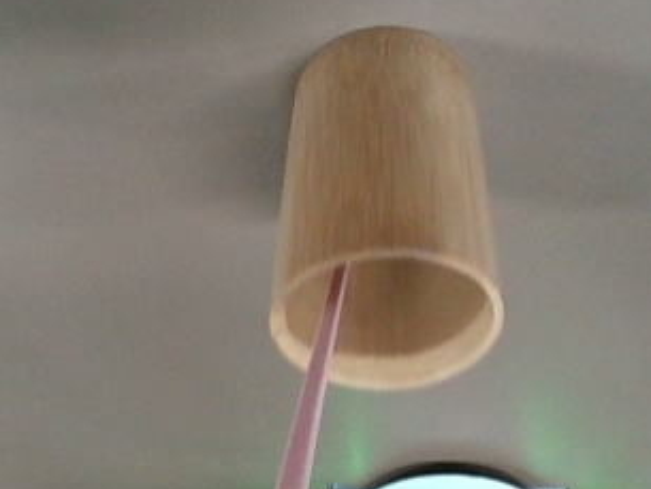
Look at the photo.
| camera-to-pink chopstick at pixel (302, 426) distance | 22 cm |
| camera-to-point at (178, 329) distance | 50 cm |
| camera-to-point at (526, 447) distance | 59 cm |
